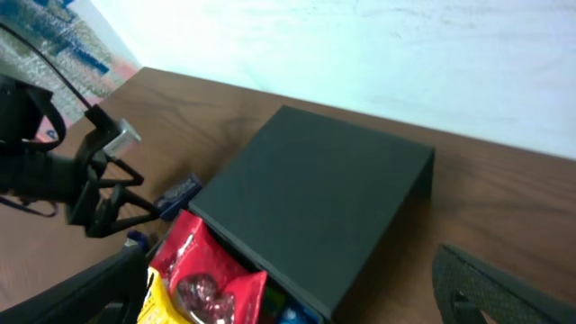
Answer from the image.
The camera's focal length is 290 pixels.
Taking the spot at <276, 267> as the closer one, how much farther is the spot at <25, 233>, in metres? Roughly is fine. Return JSON. Answer: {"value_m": 0.31}
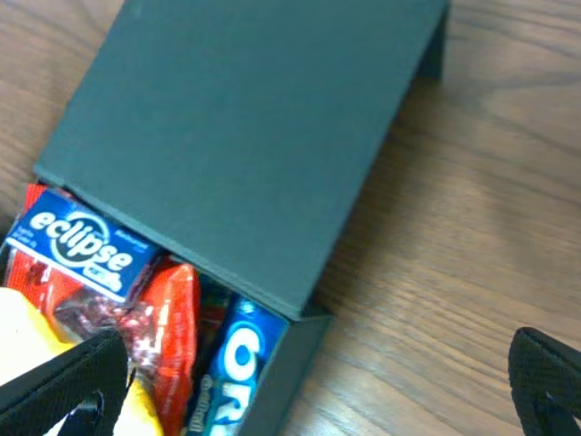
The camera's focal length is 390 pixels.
Taking the spot at <368, 102> as the closer one, how much farther is the spot at <546, 264>, in metres? Roughly is fine. Return JSON. Answer: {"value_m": 0.03}
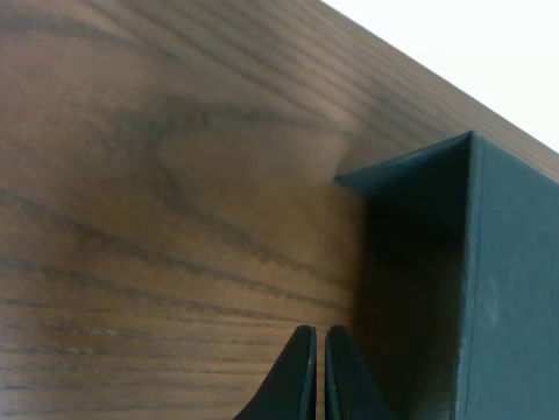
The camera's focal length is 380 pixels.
Taking the spot at <8, 144> as the closer one, how much farther is the spot at <361, 278>, in metres? Roughly is fine. Return JSON. Answer: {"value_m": 0.07}
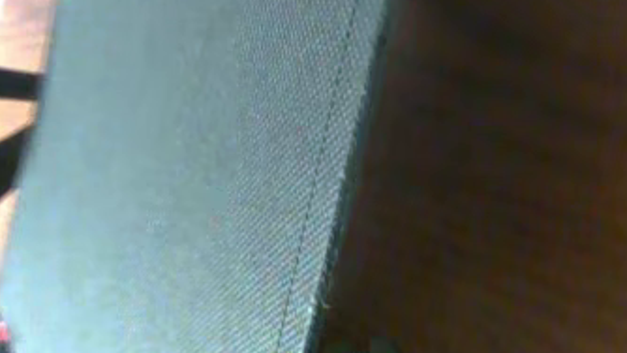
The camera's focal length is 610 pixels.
Taking the spot at <297, 288> as the closer one, how much farther is the spot at <344, 267>, in metres? Roughly is fine. Return JSON. Answer: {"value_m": 0.11}
